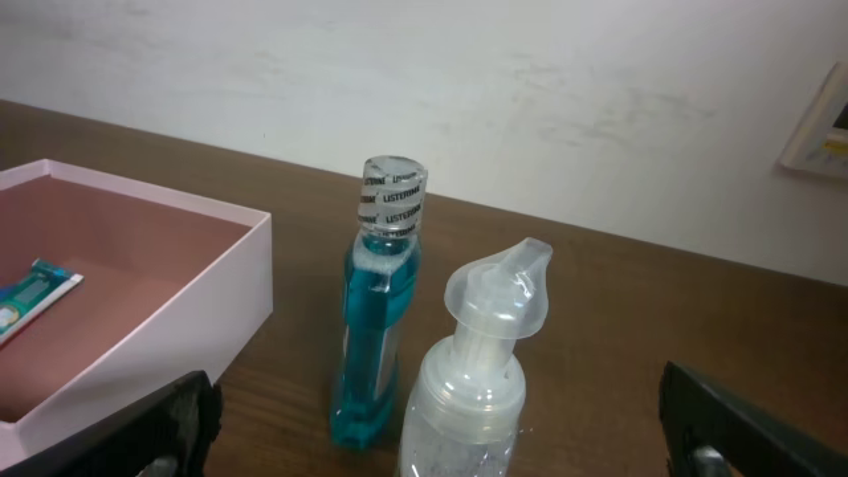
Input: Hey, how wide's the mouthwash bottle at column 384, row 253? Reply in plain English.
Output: The mouthwash bottle at column 384, row 253: about 1.3 inches.
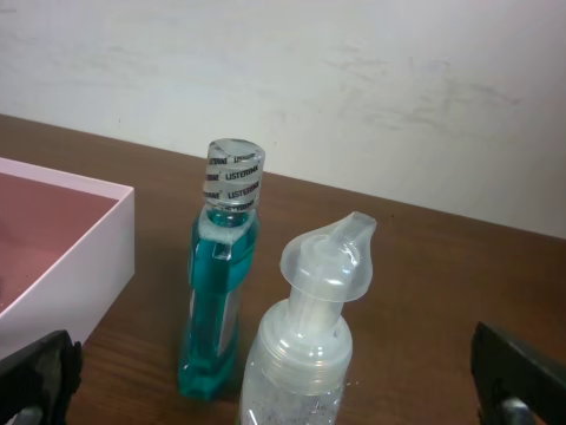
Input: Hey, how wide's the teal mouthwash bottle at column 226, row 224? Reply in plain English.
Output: The teal mouthwash bottle at column 226, row 224: about 1.3 inches.
